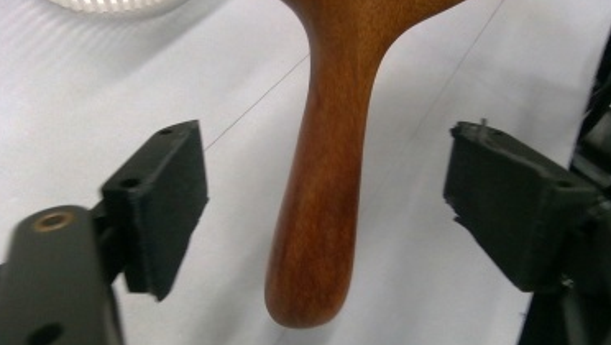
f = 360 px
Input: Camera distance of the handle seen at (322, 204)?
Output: 10 centimeters.
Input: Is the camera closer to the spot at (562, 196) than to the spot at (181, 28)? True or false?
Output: True.
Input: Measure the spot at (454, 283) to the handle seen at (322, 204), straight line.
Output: 14 centimeters.
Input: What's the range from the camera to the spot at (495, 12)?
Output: 34 centimeters.
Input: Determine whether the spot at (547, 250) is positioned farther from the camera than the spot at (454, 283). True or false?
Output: False.
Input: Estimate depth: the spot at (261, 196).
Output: 20 centimeters.
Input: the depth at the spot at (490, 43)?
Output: 31 centimeters.
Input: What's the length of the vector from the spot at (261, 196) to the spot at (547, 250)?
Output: 14 centimeters.
